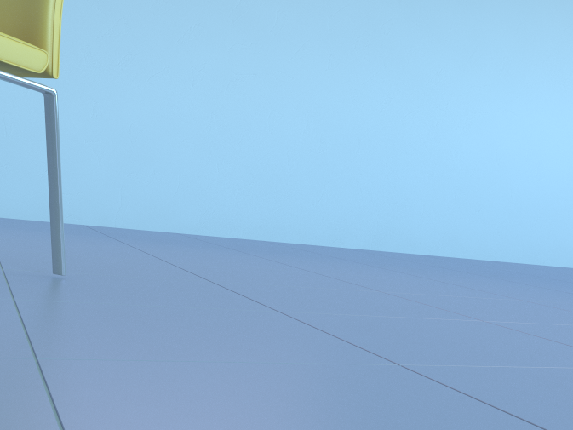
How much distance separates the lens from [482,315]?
1.39 metres

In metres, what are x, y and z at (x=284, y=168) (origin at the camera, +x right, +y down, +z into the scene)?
(-0.01, -0.21, 3.41)

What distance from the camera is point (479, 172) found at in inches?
148

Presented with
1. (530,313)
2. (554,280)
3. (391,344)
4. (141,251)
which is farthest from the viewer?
(554,280)

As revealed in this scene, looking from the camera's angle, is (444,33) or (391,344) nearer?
(391,344)

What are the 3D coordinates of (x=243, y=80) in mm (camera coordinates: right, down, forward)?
(-190, -585, 3331)

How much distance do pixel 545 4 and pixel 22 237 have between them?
297 centimetres

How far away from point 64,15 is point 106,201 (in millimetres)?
758

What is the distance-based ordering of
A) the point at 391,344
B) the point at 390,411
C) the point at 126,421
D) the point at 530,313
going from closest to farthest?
the point at 126,421 < the point at 390,411 < the point at 391,344 < the point at 530,313

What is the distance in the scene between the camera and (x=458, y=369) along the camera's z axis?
0.84 metres

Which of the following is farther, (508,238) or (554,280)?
(508,238)

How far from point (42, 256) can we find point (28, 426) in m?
1.19

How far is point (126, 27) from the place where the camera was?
3152 mm

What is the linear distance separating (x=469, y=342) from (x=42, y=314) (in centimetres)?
57

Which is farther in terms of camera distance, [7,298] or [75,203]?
[75,203]

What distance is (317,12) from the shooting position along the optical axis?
343 centimetres

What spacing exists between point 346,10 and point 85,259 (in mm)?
2200

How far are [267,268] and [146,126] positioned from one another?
57.8 inches

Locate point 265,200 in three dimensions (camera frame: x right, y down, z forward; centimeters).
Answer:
(-10, -6, 339)

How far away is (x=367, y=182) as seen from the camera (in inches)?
140

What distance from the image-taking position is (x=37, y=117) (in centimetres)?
305

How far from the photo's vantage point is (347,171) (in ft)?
11.5

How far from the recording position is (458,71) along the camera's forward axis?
369cm
